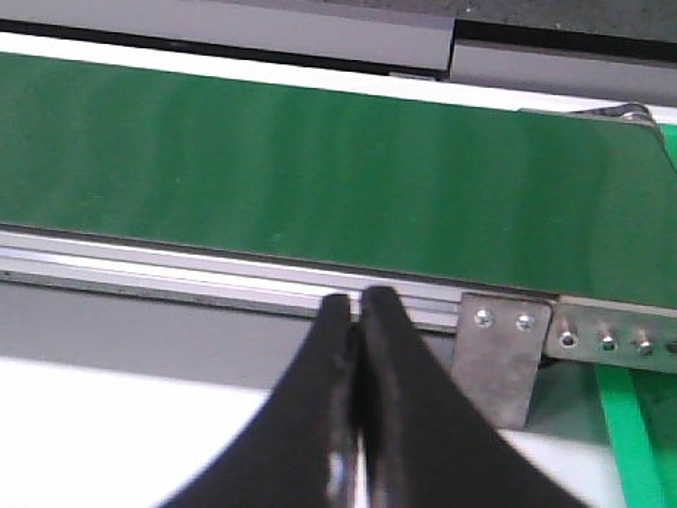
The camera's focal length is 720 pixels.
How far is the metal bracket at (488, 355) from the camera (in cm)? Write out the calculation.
Actual span ≈ 3.2 cm
Edges: (456, 348), (537, 368)
Span in pixels = √((537 - 456)² + (368 - 348)²) = 83 px
Depth = focal length · actual span / span in pixels = 720 · 3.2 / 83 = 27.8 cm
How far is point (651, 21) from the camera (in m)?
0.533
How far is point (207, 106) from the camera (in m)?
0.376
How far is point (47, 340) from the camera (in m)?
0.322
